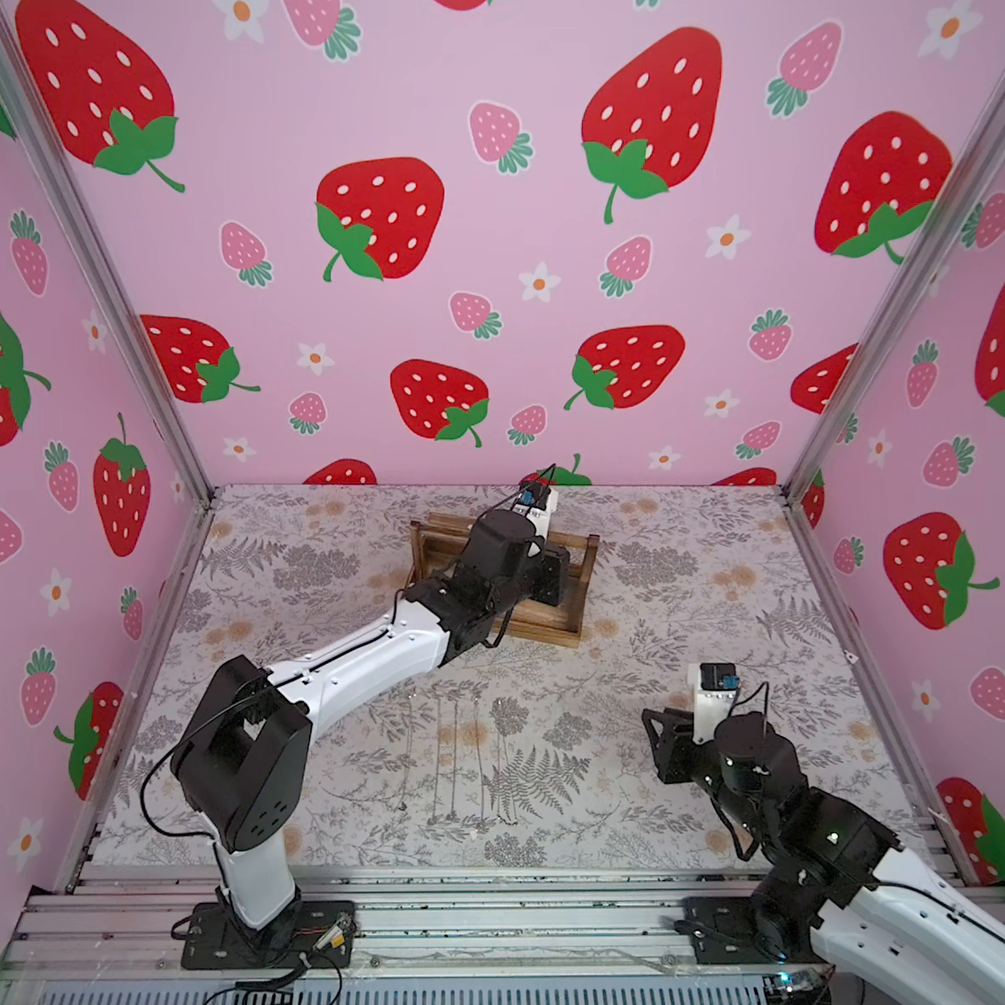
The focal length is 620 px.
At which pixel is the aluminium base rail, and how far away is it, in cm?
(437, 944), 75.4 cm
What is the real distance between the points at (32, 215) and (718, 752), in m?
1.032
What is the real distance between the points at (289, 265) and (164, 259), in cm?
18.4
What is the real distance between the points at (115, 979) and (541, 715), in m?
0.621
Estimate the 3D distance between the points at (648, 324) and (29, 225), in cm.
88.5
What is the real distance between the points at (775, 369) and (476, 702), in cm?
75.7
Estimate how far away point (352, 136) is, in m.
0.814
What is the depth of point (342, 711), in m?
0.530
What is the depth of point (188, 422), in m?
1.139
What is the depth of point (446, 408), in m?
1.133
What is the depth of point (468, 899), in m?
0.790
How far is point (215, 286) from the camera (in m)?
0.951
